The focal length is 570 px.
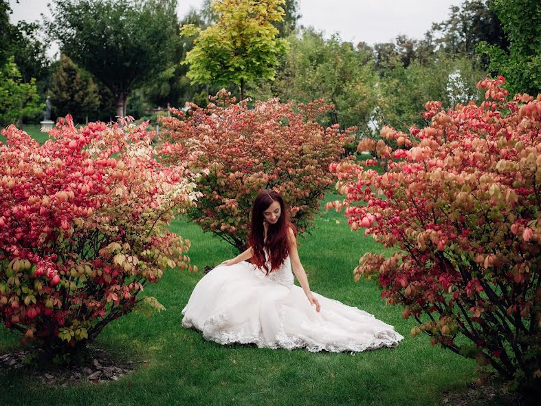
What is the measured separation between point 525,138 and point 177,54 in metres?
40.7

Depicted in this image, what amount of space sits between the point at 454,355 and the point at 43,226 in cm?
440

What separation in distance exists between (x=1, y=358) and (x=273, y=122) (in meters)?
5.30

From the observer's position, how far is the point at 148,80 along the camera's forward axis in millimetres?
35458

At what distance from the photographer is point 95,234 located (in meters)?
5.51

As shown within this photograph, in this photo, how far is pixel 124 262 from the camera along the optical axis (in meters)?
5.01

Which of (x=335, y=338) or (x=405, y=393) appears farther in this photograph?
(x=335, y=338)

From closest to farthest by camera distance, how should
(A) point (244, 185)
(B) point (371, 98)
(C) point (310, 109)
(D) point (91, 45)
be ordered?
(A) point (244, 185), (C) point (310, 109), (B) point (371, 98), (D) point (91, 45)

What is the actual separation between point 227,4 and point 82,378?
1278 centimetres

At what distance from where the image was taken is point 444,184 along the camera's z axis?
3885mm

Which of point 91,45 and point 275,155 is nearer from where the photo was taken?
point 275,155

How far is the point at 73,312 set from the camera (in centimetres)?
545

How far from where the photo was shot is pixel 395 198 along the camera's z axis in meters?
4.45

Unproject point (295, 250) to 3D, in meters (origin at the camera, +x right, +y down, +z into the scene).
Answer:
(0.29, 0.54, 6.42)

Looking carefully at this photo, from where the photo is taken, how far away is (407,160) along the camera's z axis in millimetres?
4444

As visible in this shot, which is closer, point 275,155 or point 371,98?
point 275,155

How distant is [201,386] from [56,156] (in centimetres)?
258

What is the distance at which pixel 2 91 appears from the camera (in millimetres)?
30340

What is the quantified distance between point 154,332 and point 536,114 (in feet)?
16.4

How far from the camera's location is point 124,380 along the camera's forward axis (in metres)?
5.60

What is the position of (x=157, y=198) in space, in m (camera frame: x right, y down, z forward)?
(-1.08, -0.04, 5.47)

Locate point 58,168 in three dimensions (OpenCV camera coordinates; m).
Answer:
(-1.84, -0.30, 4.96)

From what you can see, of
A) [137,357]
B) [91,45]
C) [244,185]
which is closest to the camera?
[137,357]
